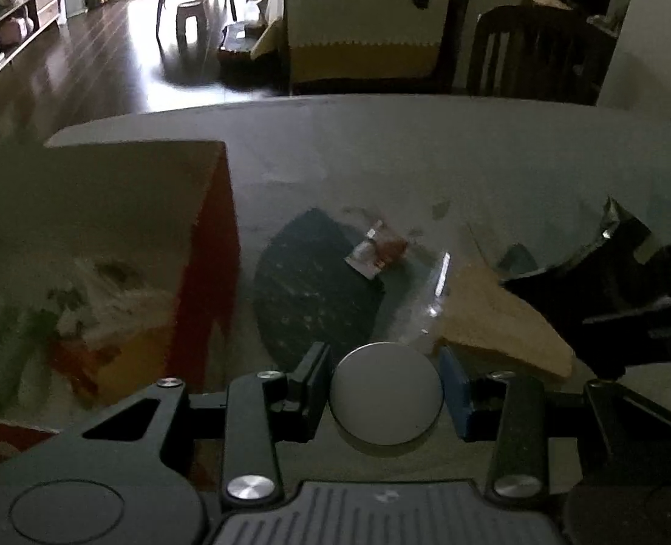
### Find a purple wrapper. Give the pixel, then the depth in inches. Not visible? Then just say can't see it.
can't see it

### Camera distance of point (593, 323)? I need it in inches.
About 4.9 inches.

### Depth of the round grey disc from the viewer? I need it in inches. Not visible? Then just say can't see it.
About 5.6 inches.

